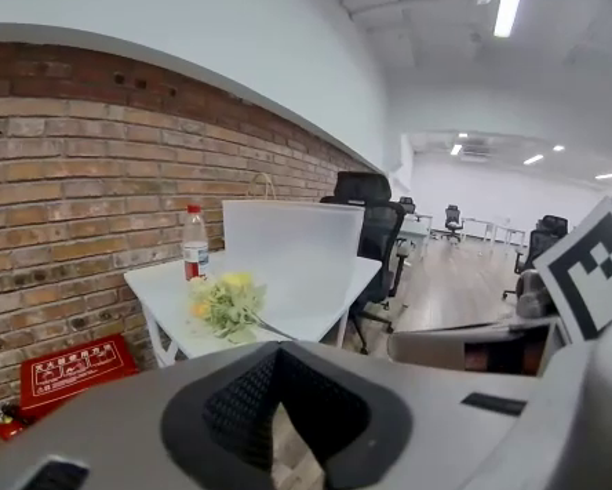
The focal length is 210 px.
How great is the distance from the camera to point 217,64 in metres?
0.510

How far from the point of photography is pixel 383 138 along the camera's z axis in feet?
8.981

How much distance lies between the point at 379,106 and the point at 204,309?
3.048 m

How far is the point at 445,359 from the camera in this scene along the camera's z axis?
118 mm

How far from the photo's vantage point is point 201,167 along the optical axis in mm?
692

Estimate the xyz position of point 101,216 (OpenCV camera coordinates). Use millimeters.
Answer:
(-585, -83, 418)

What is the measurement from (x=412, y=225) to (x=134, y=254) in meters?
2.496

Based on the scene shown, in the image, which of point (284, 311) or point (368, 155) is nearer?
point (284, 311)

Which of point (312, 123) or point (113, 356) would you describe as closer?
point (113, 356)

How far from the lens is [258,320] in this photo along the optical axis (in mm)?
359

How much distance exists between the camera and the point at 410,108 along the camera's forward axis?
270.3 cm

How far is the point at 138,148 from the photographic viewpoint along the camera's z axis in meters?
0.474

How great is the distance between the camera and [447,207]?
493.6 cm

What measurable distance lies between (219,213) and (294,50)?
928 mm

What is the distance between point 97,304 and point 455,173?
21.384 ft

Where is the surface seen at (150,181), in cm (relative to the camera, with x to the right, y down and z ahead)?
(-49.4, -20.8, 53.4)

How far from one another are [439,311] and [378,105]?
2.463 m

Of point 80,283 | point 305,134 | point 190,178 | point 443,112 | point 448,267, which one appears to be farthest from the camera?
point 448,267

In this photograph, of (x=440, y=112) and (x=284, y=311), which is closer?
(x=284, y=311)

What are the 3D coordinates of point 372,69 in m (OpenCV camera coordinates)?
(0.895, -2.089, 2.052)

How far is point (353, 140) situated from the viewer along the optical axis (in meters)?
1.657

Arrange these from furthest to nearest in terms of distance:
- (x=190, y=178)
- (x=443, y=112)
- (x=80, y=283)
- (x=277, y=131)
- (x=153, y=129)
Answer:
(x=443, y=112) → (x=277, y=131) → (x=190, y=178) → (x=153, y=129) → (x=80, y=283)

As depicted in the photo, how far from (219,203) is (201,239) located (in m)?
0.391
